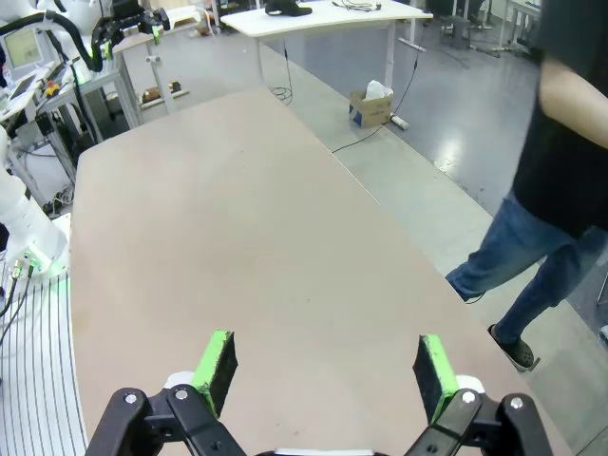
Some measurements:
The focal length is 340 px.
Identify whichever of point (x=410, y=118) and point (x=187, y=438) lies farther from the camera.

point (x=410, y=118)

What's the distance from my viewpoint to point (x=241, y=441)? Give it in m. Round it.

0.38

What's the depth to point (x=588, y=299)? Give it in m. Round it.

1.40

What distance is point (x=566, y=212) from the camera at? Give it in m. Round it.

0.57

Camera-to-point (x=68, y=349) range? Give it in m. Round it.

0.61

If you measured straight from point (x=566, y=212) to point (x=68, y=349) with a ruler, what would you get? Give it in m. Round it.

1.13

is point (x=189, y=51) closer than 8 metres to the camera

yes

